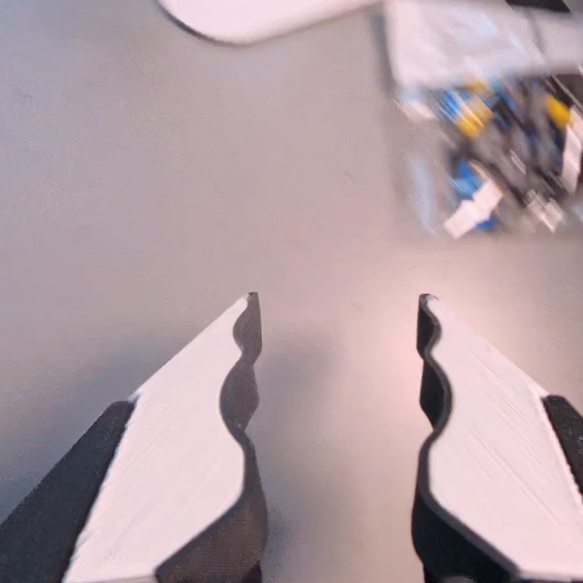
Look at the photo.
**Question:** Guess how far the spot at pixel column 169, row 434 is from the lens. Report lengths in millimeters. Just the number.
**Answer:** 84

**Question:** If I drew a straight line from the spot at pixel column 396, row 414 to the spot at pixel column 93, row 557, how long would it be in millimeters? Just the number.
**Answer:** 151

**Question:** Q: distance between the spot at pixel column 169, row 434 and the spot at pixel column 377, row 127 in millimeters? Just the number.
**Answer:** 192

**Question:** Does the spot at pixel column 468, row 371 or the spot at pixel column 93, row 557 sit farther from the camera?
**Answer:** spot at pixel column 468, row 371

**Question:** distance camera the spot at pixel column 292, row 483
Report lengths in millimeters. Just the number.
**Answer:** 182

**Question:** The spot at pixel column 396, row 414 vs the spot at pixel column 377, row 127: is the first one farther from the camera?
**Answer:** no

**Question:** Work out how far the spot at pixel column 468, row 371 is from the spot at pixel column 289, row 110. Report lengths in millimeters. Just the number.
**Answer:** 174

